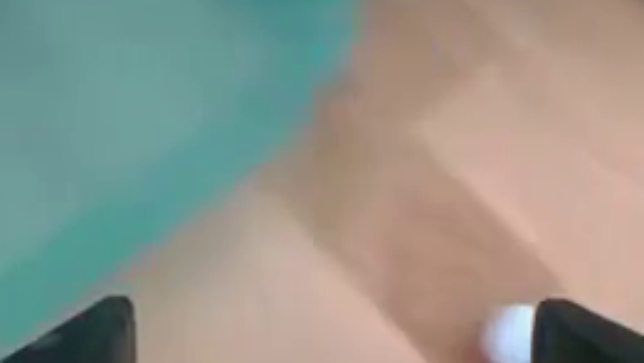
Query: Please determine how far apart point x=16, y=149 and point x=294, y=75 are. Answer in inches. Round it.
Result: Straight line: 4in.
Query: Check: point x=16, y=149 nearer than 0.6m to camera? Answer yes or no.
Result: Yes.
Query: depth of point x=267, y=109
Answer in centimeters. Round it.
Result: That's 26cm.
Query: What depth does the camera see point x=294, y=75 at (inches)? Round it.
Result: Approximately 11in.
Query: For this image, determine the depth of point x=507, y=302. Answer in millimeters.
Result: The camera is 250mm from point x=507, y=302.
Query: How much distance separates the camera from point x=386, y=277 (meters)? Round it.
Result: Its depth is about 0.25m.
